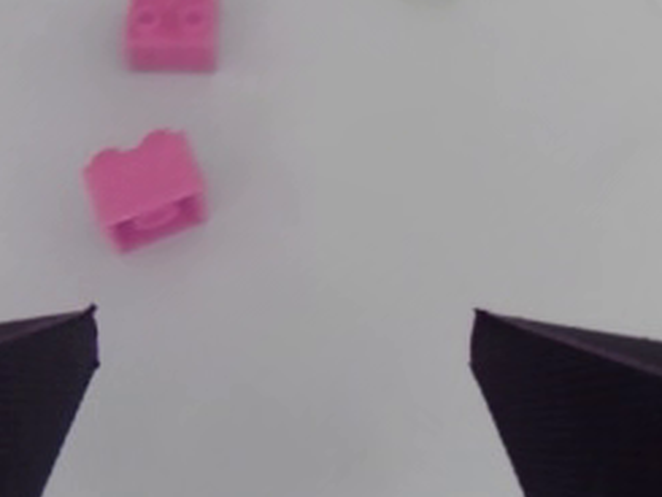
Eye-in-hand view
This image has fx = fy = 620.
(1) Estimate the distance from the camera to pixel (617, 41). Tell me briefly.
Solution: The image puts pixel (617, 41) at a depth of 24.6cm.
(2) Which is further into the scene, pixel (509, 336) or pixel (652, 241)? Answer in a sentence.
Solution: When pixel (509, 336) and pixel (652, 241) are compared by camera distance, the farther is pixel (652, 241).
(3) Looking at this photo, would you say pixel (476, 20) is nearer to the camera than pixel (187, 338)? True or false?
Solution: False
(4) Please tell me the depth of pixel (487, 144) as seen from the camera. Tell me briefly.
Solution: Along the camera's viewing axis, pixel (487, 144) is 22.1cm out.
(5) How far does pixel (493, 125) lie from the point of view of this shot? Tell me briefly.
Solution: The depth of pixel (493, 125) is 22.3cm.
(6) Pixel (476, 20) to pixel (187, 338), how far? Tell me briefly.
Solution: The distance separating pixel (476, 20) and pixel (187, 338) is roughly 16.8cm.
